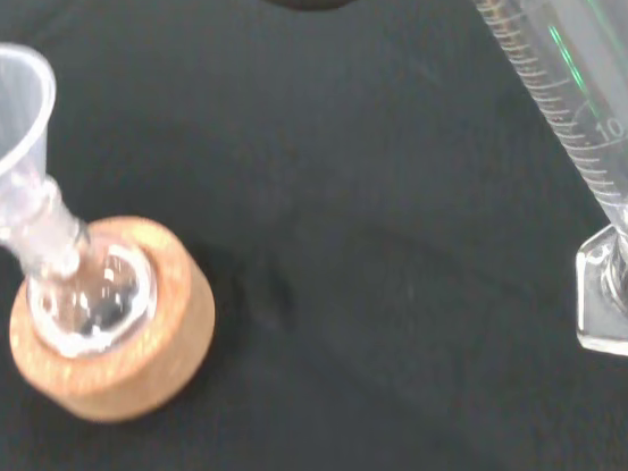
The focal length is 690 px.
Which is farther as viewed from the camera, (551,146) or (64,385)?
(551,146)

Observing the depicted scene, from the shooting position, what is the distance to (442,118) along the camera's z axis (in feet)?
1.114

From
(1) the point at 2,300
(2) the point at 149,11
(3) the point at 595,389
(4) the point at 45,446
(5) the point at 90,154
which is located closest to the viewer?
(3) the point at 595,389

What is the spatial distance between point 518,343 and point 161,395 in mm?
143

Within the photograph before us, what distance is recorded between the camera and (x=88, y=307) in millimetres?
261

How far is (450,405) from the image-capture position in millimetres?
262

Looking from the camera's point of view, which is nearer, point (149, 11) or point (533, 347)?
point (533, 347)

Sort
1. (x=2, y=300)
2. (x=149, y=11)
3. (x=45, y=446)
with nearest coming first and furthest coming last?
1. (x=45, y=446)
2. (x=2, y=300)
3. (x=149, y=11)

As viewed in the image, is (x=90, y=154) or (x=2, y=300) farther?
(x=90, y=154)

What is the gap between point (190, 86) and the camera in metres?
0.393

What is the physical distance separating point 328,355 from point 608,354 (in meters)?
0.106

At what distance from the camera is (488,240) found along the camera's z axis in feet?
0.975

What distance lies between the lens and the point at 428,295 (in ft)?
0.947

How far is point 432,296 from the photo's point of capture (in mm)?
288

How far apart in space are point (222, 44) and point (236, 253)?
5.83 inches

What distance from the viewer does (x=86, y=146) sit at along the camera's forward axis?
383mm

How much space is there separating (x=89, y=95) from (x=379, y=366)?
244mm

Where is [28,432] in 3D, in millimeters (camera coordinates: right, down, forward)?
(-120, 84, 293)

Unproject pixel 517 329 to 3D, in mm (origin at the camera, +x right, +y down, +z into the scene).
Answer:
(79, 37, 273)

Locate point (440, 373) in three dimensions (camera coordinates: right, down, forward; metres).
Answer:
(0.049, 0.054, 0.270)

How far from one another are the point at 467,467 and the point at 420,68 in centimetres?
20.3

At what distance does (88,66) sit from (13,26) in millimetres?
83

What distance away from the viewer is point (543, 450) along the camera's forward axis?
0.246 m
